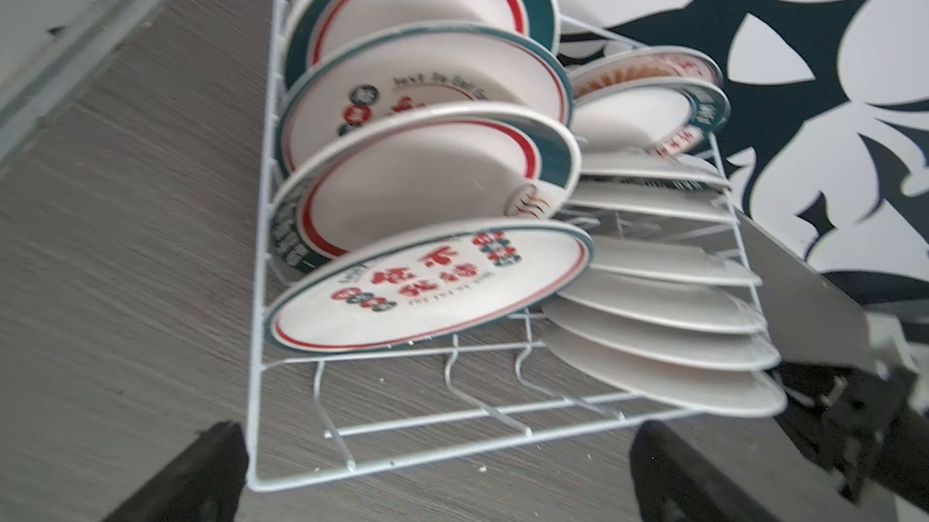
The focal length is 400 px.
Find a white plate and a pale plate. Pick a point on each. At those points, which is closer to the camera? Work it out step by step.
White plate: pixel (448, 276), depth: about 23.2 cm
Pale plate: pixel (717, 391), depth: about 26.0 cm
Compare the depths: 23.2 < 26.0
Answer: white plate
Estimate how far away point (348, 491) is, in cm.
29.6
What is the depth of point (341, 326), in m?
0.233
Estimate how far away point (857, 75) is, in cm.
45.9
